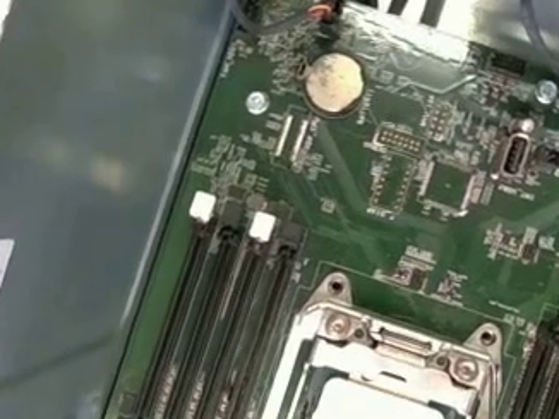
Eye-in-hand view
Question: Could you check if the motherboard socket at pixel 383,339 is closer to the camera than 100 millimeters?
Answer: Nope

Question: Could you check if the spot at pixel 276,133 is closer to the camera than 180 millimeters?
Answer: Nope

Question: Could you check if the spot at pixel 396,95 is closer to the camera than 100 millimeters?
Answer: Nope

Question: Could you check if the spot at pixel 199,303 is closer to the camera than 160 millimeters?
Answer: Nope

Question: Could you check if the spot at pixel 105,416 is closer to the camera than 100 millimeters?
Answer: Nope

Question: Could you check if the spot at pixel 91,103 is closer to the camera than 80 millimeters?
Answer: Nope

